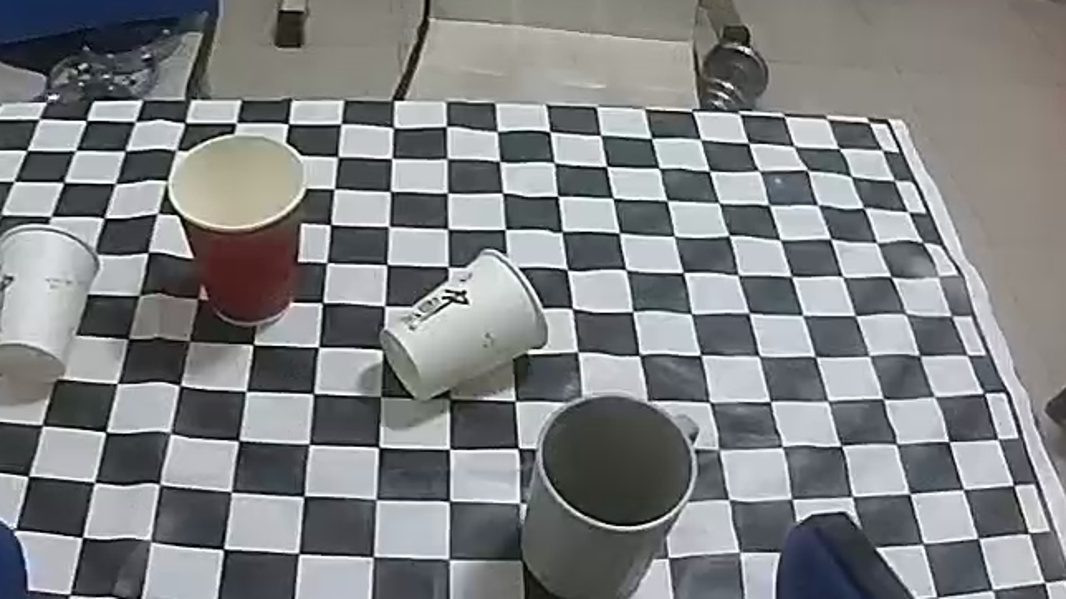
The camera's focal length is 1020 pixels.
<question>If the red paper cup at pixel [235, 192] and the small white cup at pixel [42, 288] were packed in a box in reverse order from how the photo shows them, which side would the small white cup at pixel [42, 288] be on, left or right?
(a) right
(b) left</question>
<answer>(a)</answer>
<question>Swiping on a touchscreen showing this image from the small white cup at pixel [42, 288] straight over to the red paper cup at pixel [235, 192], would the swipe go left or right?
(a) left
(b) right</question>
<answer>(b)</answer>
